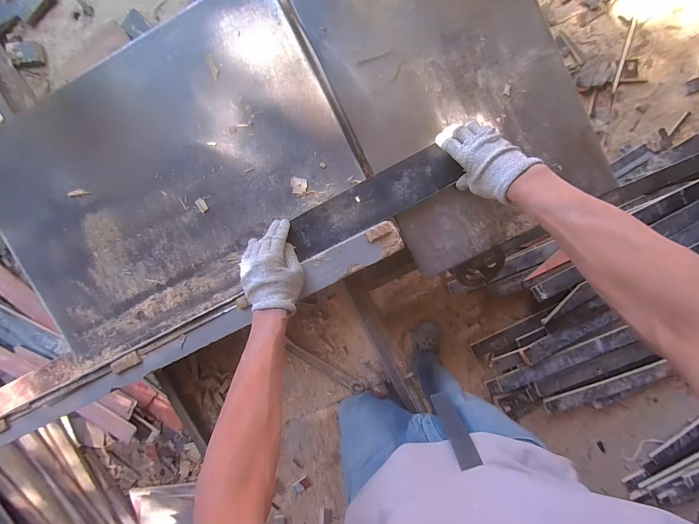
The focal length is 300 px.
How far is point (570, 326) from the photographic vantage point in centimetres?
118.9

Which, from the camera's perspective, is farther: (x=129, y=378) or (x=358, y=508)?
(x=129, y=378)

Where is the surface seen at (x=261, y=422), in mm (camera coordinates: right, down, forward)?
(-107, 195, 363)

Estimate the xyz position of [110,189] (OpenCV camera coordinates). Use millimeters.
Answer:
(-485, -148, 608)

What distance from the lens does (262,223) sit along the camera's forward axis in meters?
0.60

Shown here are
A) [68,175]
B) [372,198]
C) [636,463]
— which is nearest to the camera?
[372,198]

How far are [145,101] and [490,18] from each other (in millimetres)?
641

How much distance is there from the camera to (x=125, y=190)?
0.60 meters

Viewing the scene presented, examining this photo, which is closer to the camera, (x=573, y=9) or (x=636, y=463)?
(x=573, y=9)

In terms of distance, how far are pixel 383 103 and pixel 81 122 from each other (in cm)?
58.7

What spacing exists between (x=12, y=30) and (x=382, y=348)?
103.4cm

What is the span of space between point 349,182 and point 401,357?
1059mm

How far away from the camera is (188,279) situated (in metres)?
0.62

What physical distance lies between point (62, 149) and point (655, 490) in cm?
256.0

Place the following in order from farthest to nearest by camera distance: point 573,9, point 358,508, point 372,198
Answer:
1. point 573,9
2. point 372,198
3. point 358,508

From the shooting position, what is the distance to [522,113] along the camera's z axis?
0.52 m

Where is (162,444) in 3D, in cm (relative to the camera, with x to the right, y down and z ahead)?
(-97.0, 94.9, 155.6)

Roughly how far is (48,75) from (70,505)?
2.10m

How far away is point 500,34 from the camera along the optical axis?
1.697 feet

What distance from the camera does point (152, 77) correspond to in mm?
558

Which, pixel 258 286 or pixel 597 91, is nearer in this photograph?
pixel 258 286

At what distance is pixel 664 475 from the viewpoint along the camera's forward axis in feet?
4.61

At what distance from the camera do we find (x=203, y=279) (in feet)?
2.04
